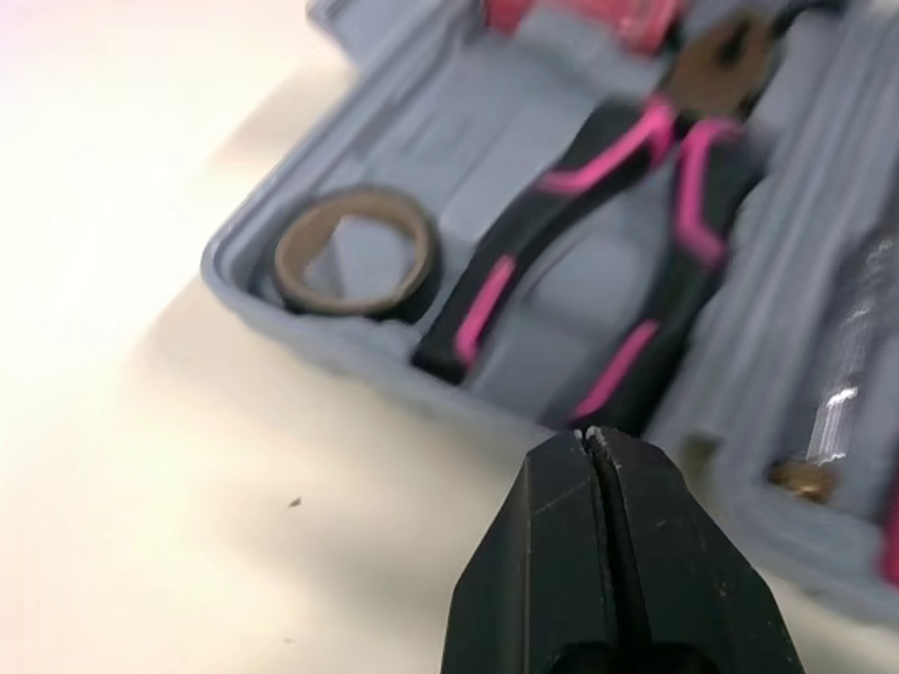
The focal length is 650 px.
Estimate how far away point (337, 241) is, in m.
0.167
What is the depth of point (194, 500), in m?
0.143
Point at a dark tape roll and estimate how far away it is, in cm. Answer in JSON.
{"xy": [385, 206], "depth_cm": 17.0}
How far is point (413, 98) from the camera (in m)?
0.189
